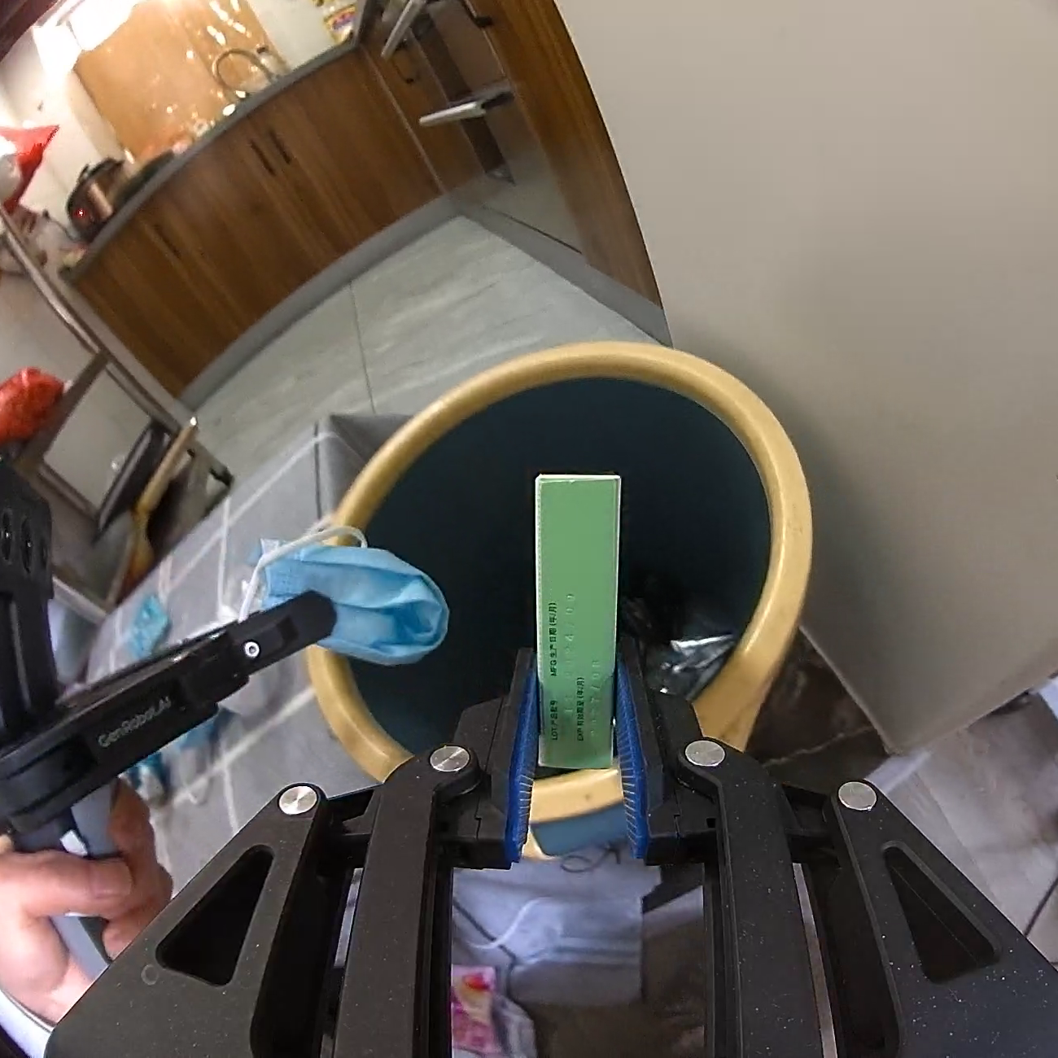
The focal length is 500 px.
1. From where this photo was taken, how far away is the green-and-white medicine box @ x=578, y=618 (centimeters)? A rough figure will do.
11 cm.
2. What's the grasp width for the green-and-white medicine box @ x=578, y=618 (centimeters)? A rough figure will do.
2 cm.
